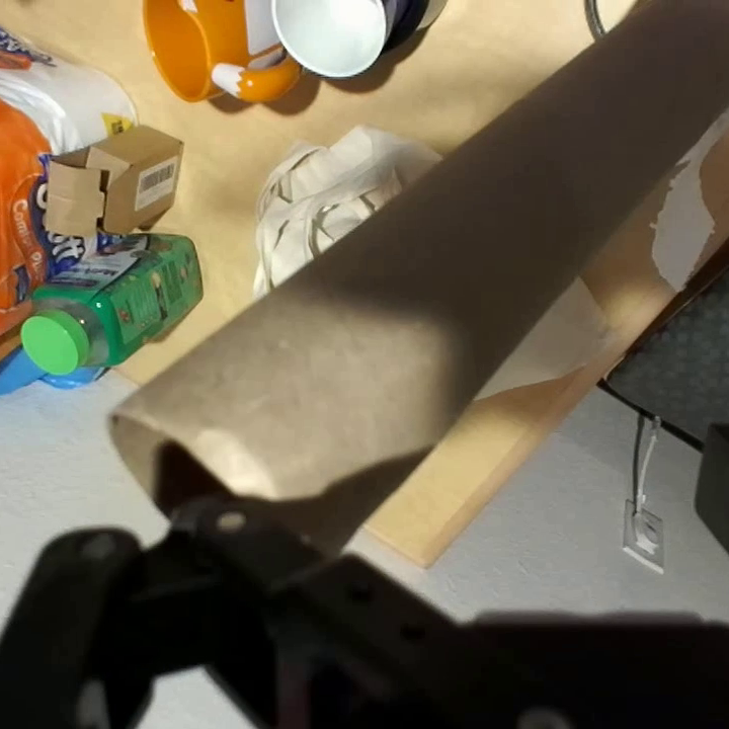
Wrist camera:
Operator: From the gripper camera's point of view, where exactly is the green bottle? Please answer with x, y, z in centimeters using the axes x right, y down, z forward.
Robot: (-21.6, -6.0, 67.8)
